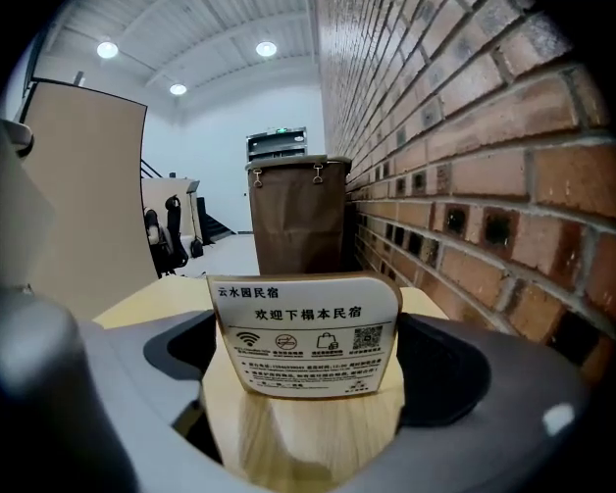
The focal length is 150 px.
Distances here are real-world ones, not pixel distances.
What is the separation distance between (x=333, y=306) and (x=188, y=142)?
6.695 meters

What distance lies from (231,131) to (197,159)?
60.00 inches

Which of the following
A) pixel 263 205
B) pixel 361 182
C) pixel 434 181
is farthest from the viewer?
pixel 361 182

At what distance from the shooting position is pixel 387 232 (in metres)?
0.395

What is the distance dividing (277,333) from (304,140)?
4.785 metres

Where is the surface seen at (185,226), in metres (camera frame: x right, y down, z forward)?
(-2.821, -0.435, 2.811)

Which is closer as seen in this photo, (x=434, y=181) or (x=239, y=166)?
(x=434, y=181)

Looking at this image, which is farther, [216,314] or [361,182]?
[361,182]

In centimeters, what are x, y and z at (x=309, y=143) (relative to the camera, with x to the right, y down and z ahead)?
(5.3, -295.2, 370.5)

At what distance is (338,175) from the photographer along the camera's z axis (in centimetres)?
48.7

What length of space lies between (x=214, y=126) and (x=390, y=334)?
6.194m

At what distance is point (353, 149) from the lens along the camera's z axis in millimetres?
716

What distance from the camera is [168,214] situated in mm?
1291

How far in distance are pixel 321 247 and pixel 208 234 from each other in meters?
3.896

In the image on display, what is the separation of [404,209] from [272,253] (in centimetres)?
47.5

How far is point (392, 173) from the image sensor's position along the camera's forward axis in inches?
13.20

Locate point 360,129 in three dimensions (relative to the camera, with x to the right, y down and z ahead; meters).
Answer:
(0.242, -0.530, 0.545)

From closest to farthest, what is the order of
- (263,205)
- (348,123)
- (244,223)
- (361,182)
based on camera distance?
(263,205) → (361,182) → (348,123) → (244,223)

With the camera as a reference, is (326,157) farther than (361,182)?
No

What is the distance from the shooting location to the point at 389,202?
371 millimetres

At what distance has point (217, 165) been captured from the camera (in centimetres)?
398.9

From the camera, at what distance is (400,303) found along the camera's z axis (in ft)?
0.238

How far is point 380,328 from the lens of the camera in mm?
73
